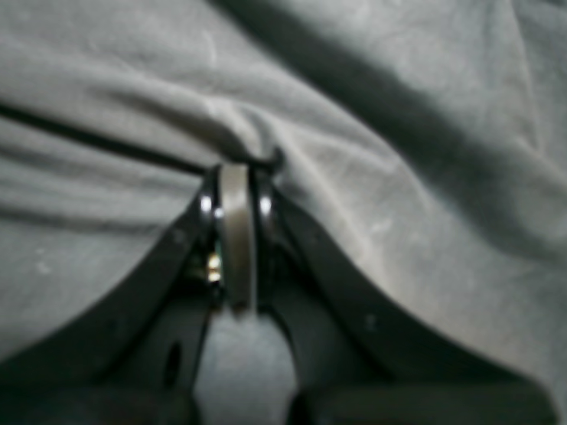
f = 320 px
Query: How far does the surface at (33, 320) lie from the point of view of this shot in millimetres? Tell me briefly.
Result: About 114 millimetres from the camera.
Query: Give me the range from the camera to the surface at (339, 344). (Unit: millimetres) Tell me briefly.
Result: Somewhere near 62 millimetres.
Query: Which is further off, the surface at (248, 28) or the surface at (185, 262)? Tell me briefly.
Result: The surface at (248, 28), I'd say.
Query: Which is nearest the camera out of the surface at (230, 180) and the surface at (318, 76)? Tell me briefly.
Result: Closer: the surface at (230, 180)
Query: How far would I have to move to get from the surface at (318, 76) to the surface at (185, 262) in a straight line in millimetres? Tell me briefly.
Result: approx 82 millimetres
Query: Where along the depth axis is the surface at (518, 98), counting from the camera in millimetres? Tell me briefly.
Result: About 117 millimetres from the camera.
Query: Please estimate how far the surface at (339, 344) lies from the surface at (248, 28). (Unit: millimetres) Answer in a sentence.
Result: I get 106 millimetres.
Query: Length of the straight line joining the surface at (33, 320) and the surface at (518, 98) in millimetres? Answer in a sentence.
Result: It's about 191 millimetres.
